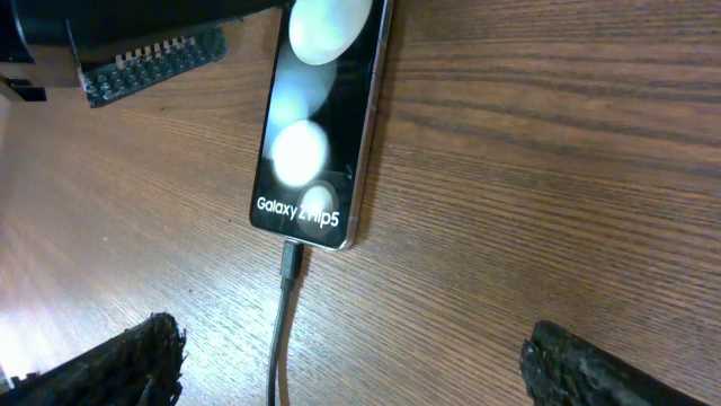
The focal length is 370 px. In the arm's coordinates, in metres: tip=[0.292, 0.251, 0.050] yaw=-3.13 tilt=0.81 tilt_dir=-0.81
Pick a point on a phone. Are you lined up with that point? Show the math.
Phone: at (327, 84)
Spot straight below the gripper: (445, 308)
Error right in the picture: about -0.056 m
Error up in the picture: about 0.104 m
Picture right, in the arm's axes = (cos(yaw), sin(yaw)) = (cos(-3.13), sin(-3.13)) = (-1.000, -0.012)
Picture up, in the arm's axes = (-sin(yaw), cos(yaw)) = (0.012, -1.000)
Move = error right * picture right + error up * picture up = -0.056 * (-1.000, -0.012) + 0.104 * (0.012, -1.000) = (0.057, -0.103) m
New position = tip + move = (0.292, 0.251) + (0.057, -0.103) = (0.349, 0.148) m
Distance to move = sqrt(0.057^2 + (-0.103)^2) = 0.118 m
Lined up (within 0.02 m)? 0.118 >= 0.02, so no
